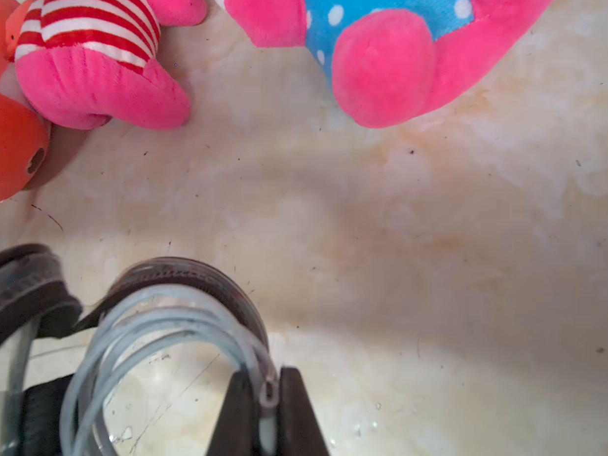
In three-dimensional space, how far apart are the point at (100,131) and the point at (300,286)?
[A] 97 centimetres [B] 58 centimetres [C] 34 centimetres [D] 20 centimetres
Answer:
[D] 20 centimetres
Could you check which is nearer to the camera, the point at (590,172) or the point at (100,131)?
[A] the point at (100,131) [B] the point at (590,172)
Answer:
[B] the point at (590,172)
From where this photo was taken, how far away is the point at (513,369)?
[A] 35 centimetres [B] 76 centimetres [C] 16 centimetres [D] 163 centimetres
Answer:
[C] 16 centimetres
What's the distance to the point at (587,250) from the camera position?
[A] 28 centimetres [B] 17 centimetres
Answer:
[B] 17 centimetres
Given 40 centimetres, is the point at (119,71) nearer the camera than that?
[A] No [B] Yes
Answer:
[B] Yes
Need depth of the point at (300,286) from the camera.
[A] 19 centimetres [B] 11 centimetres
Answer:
[A] 19 centimetres
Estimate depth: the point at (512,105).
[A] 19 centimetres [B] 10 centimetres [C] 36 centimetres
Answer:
[A] 19 centimetres
